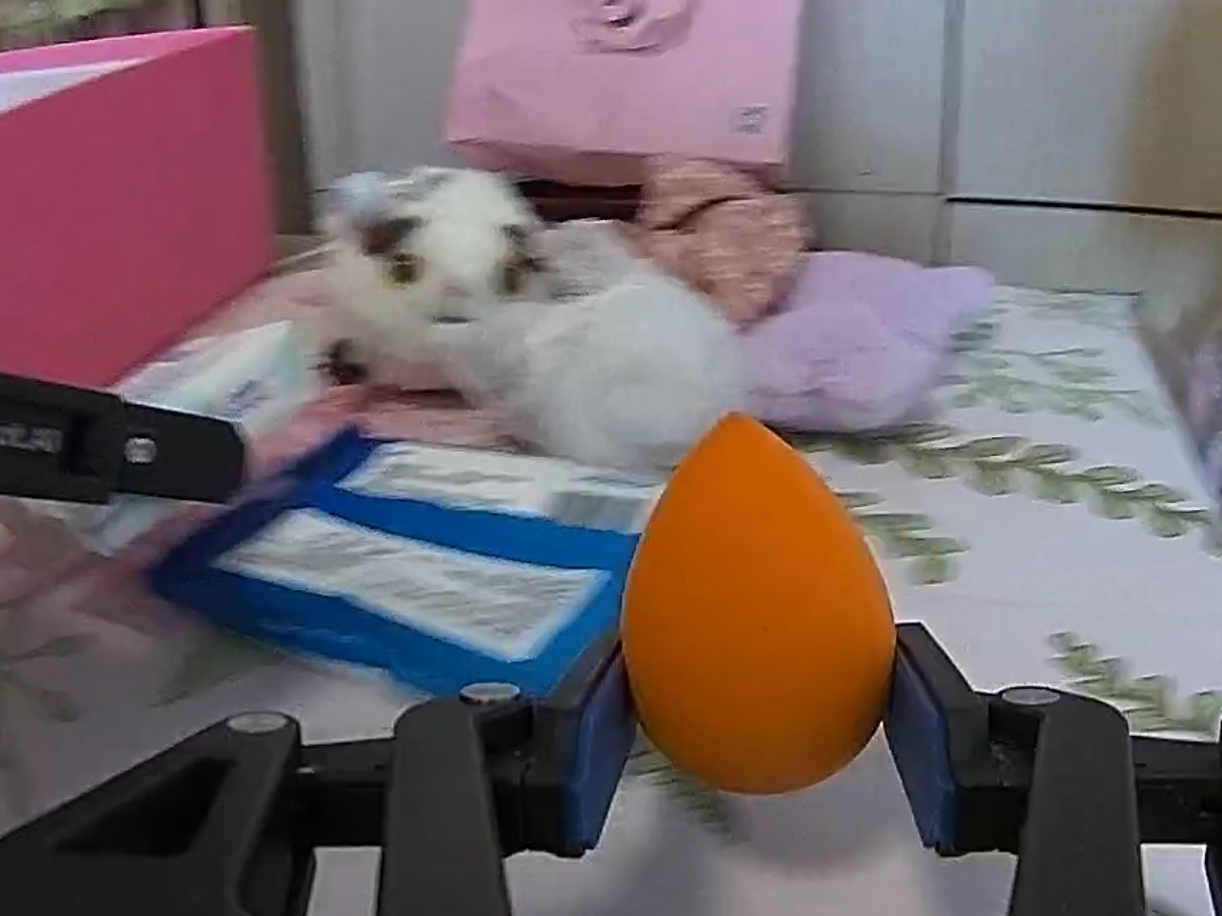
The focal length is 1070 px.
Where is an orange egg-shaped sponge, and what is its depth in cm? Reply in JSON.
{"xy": [759, 642], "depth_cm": 12.4}
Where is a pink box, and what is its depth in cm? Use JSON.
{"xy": [45, 210], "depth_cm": 28.7}
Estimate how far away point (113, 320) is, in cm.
33.2
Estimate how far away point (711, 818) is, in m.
0.185
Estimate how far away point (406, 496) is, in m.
0.247
